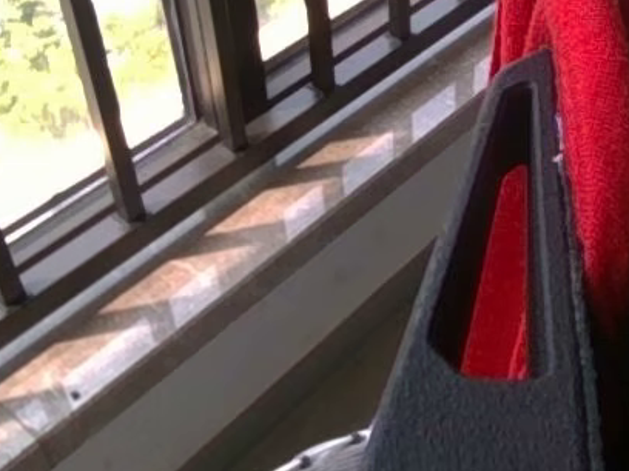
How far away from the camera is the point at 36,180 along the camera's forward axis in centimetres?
96.8

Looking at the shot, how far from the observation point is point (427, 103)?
4.090 feet

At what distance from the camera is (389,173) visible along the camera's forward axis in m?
1.170

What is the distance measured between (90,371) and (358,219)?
340mm

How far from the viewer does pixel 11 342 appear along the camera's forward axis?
966 millimetres

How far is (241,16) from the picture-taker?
1004 millimetres

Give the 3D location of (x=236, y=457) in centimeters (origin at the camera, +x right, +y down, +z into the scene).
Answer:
(-8.2, 24.7, 120.5)

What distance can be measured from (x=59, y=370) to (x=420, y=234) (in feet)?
1.620

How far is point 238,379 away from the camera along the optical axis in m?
1.133

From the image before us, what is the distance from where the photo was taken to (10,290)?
3.095 feet

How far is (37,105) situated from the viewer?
926 mm

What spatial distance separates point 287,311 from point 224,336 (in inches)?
3.60

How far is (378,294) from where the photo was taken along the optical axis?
1.289 meters

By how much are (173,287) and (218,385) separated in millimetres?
131

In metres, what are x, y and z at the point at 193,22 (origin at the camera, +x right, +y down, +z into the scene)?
(-0.116, -0.210, 0.999)

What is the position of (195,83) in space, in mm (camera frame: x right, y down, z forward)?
(-120, -159, 1063)

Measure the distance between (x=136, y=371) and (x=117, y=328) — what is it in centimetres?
4.7
